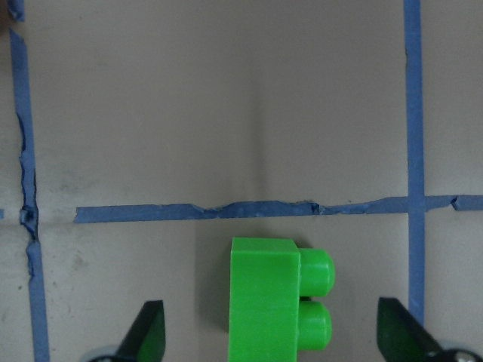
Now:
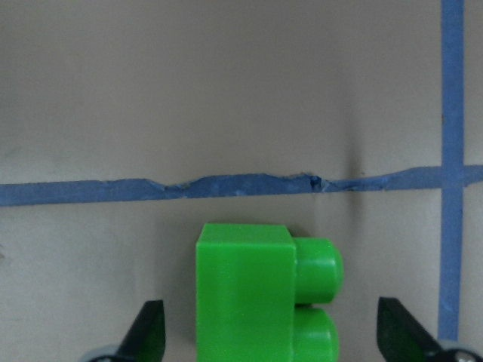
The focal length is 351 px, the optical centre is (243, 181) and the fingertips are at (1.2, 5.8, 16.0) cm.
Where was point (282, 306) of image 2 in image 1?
[290, 298]
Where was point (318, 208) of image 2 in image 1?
[317, 226]
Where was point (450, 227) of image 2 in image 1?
[416, 242]
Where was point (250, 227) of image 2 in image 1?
[267, 240]
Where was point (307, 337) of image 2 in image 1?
[308, 322]
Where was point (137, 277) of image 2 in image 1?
[182, 277]
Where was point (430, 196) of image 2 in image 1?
[400, 218]
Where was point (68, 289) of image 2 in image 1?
[129, 286]
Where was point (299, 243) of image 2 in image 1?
[302, 252]
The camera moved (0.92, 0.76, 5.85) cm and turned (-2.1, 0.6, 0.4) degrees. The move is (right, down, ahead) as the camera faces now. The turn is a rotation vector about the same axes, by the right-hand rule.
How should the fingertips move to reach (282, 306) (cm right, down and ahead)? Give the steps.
Same point in image 1: (290, 298)
Lens distortion: small
With the camera's turn undone = (290, 298) rotated by (2.1, -0.6, -0.4) degrees = (287, 283)
Parallax in y = 283 - 306 = -23 px
Pixels from centre = 283 - 181 = 102 px
Depth = (focal length × move down - pixels from centre × move ahead) / parallax = (351 × 0.76 - 102 × 5.85) / (-23) = (266.76 - 596.7) / (-23) = -329.94 / (-23) = 14.3 cm
Right of the camera = (x - centre x) × depth / focal length = (282 - 243) × 14.3 / 351 = 1.6 cm
Down from the camera = (y - centre y) × depth / focal length = (306 - 181) × 14.3 / 351 = 5.1 cm
Offset = (right, down, depth) - fingertips = (1.6, 5.1, 14.3) - (1.2, 5.8, 16.0) = (0.4, -0.7, -1.7) cm
Would the fingertips close on that exact spot? yes
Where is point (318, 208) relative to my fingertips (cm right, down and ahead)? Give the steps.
Same point in image 1: (317, 226)
Lens distortion: small
With the camera's turn undone = (317, 226) rotated by (2.1, -0.6, -0.4) degrees = (313, 212)
Parallax in x = 313 - 318 = -5 px, too small to triangulate
Depth by eye ≈ 16.3 cm
Right of the camera = (x - centre x) × depth / focal length = (318 - 243) × 16.3 / 351 = 3.5 cm
Down from the camera = (y - centre y) × depth / focal length = (208 - 181) × 16.3 / 351 = 1.3 cm
Offset = (right, down, depth) - fingertips = (3.5, 1.3, 16.3) - (1.2, 5.8, 16.0) = (2.3, -4.5, 0.3) cm
Would the fingertips close on that exact spot? no
